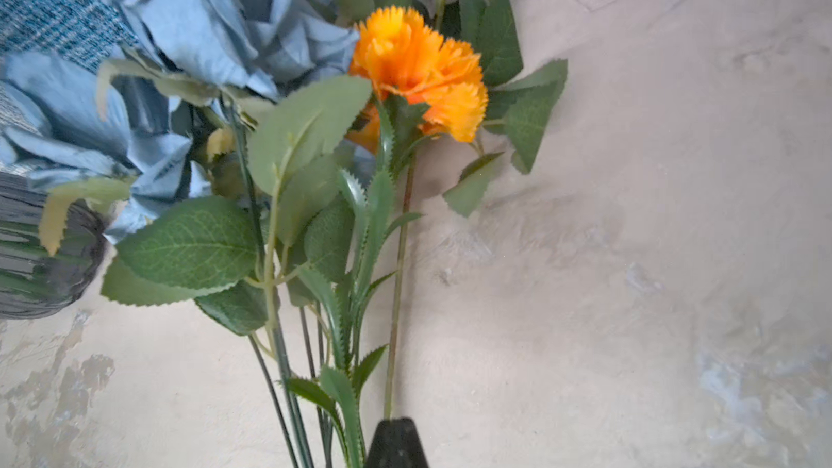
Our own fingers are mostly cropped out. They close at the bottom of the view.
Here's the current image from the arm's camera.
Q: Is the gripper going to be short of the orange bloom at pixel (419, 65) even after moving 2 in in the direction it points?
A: yes
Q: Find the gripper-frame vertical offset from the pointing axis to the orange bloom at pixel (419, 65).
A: up: 3.4 in
